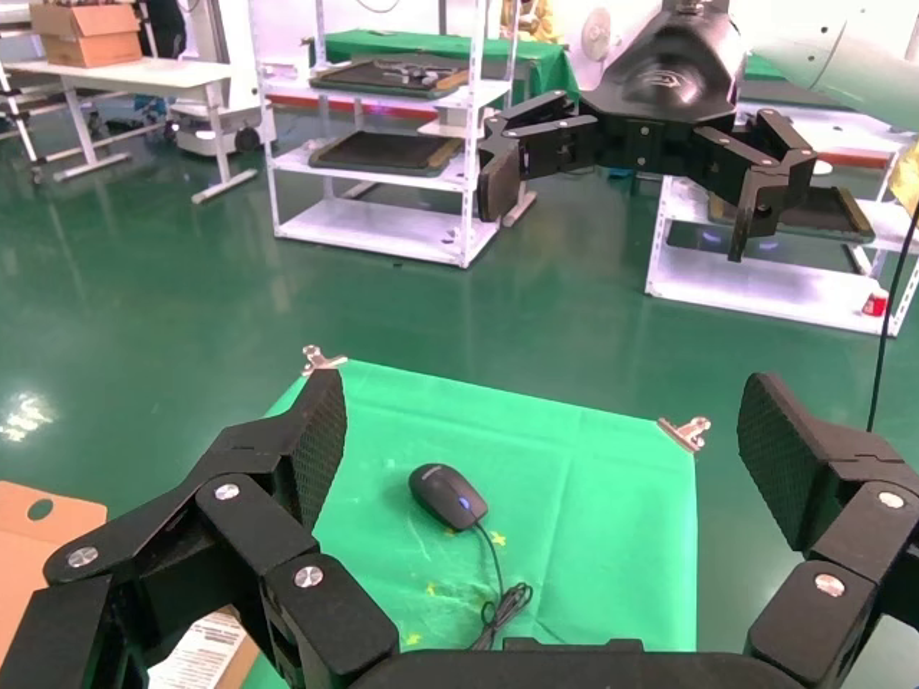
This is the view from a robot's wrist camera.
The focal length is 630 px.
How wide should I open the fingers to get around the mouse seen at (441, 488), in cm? The mouse seen at (441, 488): about 5.2 centimetres.
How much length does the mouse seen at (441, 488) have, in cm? It comes to about 8.8 centimetres.
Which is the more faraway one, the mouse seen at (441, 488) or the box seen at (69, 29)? The box is the farther one.
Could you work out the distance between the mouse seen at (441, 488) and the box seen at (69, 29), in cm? Roughly 331.0 centimetres in a straight line.
